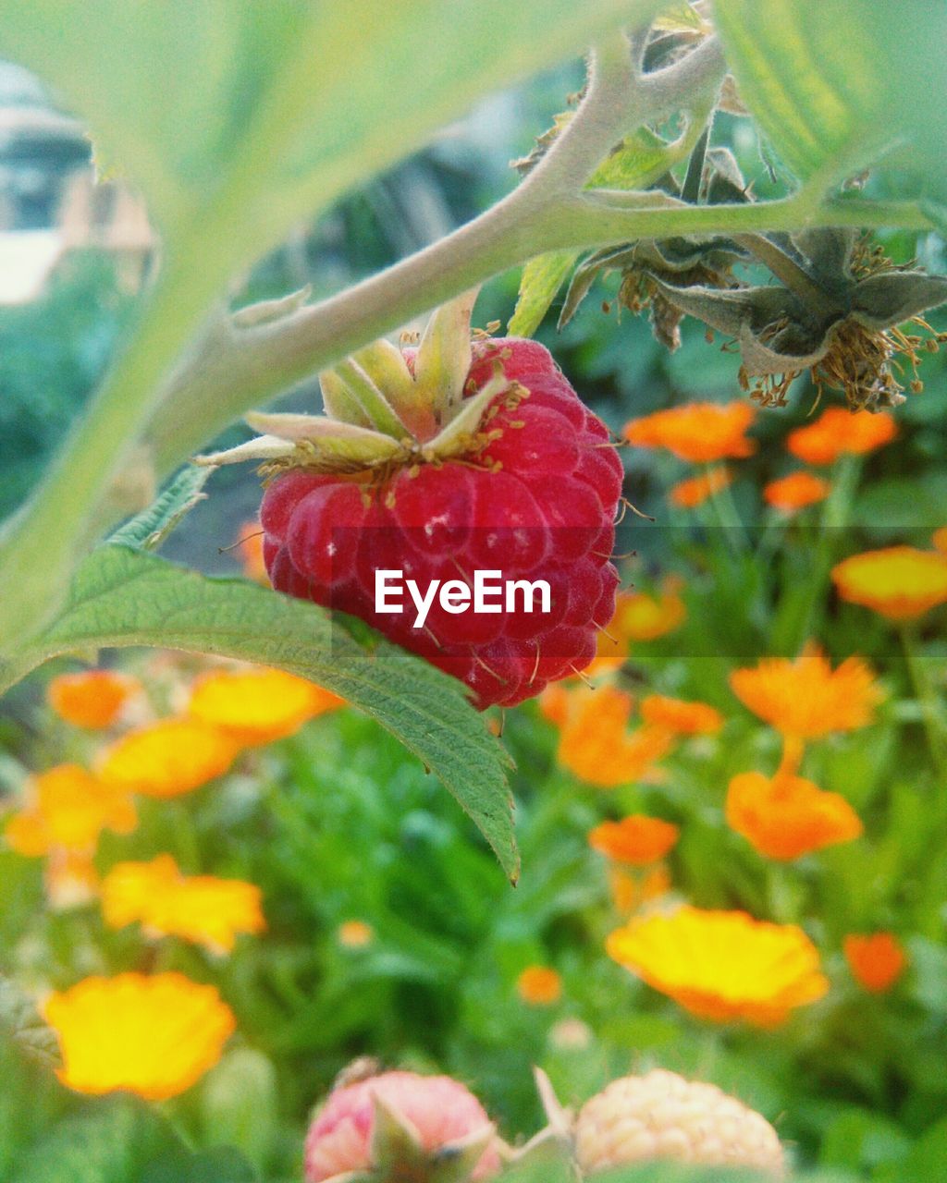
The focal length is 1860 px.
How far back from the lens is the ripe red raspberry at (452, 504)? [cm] 10.1 cm
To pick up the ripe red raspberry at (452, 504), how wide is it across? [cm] 2.0 cm
